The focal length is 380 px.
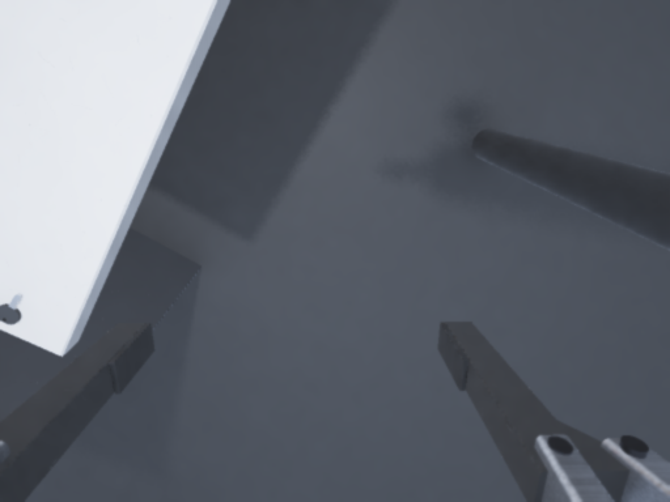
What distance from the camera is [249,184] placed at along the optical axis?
1182mm

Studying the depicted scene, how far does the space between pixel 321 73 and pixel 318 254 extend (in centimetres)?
55.2

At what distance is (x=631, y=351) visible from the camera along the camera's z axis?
4.653 feet

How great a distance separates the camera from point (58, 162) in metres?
0.313

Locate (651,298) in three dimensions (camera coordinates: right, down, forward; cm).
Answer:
(111.3, 16.8, 133.0)

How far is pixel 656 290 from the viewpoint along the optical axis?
131.7 cm

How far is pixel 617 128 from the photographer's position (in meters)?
1.107

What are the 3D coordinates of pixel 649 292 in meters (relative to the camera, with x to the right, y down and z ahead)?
(1.100, 0.144, 1.320)

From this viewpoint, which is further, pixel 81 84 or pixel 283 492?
pixel 283 492

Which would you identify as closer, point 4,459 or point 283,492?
point 4,459

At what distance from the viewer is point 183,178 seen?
117.5 cm

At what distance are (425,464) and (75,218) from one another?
5.800 ft

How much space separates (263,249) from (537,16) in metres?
1.024

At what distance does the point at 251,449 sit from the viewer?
5.372 feet

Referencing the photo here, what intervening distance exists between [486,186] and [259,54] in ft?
2.530

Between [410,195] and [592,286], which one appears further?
[592,286]

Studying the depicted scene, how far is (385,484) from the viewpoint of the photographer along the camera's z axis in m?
1.719
